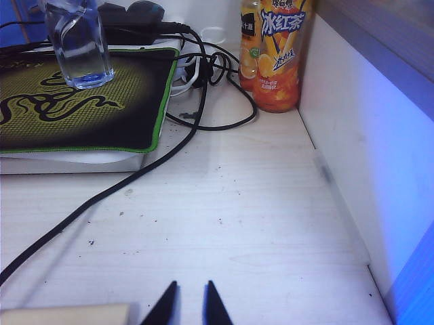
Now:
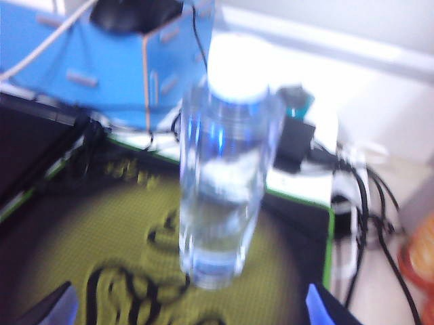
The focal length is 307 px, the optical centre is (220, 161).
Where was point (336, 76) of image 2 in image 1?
out of view
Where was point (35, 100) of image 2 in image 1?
out of view
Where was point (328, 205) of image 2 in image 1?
[174, 48]
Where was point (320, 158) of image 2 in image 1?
[166, 28]
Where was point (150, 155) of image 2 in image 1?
[34, 53]
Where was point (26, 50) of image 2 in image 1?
out of view
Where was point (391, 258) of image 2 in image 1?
[235, 84]
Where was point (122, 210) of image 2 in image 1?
[17, 77]
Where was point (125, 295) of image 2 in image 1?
[29, 102]
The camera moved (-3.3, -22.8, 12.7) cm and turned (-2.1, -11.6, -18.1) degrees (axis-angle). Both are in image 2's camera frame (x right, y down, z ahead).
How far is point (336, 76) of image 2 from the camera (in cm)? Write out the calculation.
Match in image 1: out of view, so can't triangulate
Depth ≈ 46.9 cm
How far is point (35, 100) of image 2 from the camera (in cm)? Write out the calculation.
Match in image 1: out of view, so can't triangulate
Depth ≈ 38.8 cm
